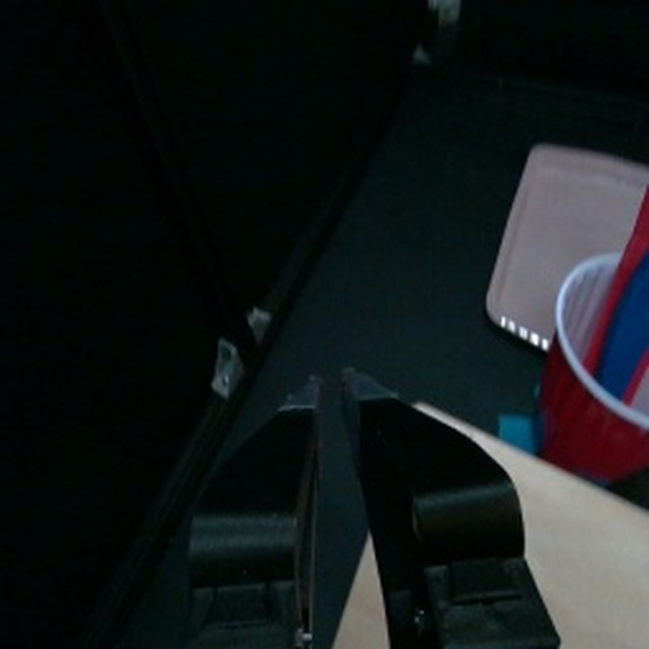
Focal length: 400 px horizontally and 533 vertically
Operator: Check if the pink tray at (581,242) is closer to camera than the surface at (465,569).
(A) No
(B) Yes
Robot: (A) No
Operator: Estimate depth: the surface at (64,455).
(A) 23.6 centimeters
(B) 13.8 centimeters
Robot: (A) 23.6 centimeters
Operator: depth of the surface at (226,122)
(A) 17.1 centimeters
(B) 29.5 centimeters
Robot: (B) 29.5 centimeters
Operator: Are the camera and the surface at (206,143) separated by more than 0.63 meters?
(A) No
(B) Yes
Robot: (A) No
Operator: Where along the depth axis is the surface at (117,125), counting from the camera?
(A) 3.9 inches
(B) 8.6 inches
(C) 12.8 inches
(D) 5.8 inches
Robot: (B) 8.6 inches
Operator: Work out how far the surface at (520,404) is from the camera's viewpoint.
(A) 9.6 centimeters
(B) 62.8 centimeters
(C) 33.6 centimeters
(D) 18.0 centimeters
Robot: (C) 33.6 centimeters
